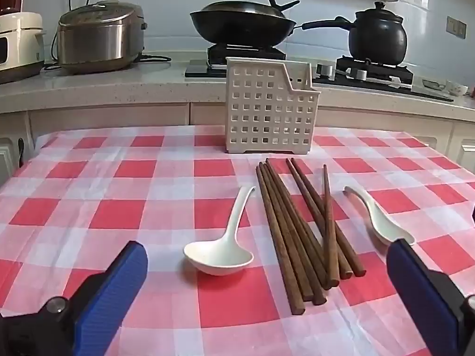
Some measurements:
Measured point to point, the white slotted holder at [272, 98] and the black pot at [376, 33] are 24.3 inches apart.
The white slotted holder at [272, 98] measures 5.6 inches across.
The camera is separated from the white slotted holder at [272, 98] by 17.2 inches.
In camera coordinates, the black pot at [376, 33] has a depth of 32.6 inches.
